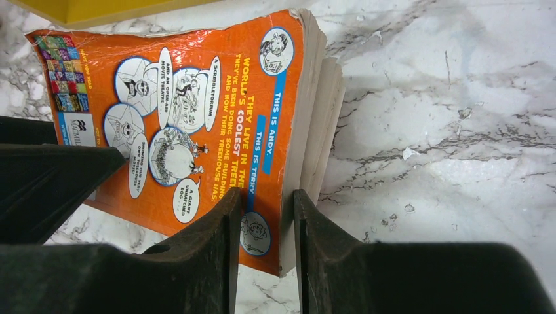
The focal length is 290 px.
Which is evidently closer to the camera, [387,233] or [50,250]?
[50,250]

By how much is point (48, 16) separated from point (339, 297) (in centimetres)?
42.2

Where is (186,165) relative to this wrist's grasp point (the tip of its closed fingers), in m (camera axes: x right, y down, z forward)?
(-0.050, -0.014, 0.023)

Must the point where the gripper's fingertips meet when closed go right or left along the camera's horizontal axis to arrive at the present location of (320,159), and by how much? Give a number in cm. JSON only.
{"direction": "right", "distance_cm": 3.0}

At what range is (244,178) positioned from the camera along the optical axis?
14.9cm

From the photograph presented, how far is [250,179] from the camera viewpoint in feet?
0.48

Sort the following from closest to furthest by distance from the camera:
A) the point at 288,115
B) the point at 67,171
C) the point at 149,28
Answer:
the point at 288,115, the point at 67,171, the point at 149,28

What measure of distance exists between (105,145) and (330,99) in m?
0.16

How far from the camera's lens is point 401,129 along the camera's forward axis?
197 millimetres

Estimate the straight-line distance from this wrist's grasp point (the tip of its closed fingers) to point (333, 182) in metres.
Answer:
0.08

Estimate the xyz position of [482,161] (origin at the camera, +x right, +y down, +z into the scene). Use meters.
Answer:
(0.128, 0.001, 0.178)

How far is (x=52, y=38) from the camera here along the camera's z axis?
187mm

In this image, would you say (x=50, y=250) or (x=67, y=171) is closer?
(x=50, y=250)

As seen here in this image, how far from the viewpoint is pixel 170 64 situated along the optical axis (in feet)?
0.57

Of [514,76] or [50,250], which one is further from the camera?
[514,76]

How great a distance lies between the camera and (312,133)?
15.4 cm

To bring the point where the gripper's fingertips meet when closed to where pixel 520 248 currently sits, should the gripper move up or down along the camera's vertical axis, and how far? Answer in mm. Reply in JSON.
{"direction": "down", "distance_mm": 35}

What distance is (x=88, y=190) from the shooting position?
0.575 ft

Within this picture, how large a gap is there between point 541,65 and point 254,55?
6.88 inches

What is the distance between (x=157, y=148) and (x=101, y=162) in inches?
1.39

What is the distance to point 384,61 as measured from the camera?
8.09 inches

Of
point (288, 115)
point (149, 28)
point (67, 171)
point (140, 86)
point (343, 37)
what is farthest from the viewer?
point (149, 28)

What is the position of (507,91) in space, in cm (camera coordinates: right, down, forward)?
(14.3, -4.3, 17.7)

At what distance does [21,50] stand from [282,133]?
0.45m

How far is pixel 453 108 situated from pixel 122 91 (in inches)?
8.71

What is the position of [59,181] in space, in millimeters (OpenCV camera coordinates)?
(-128, 13, 162)

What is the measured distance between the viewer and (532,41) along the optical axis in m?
0.17
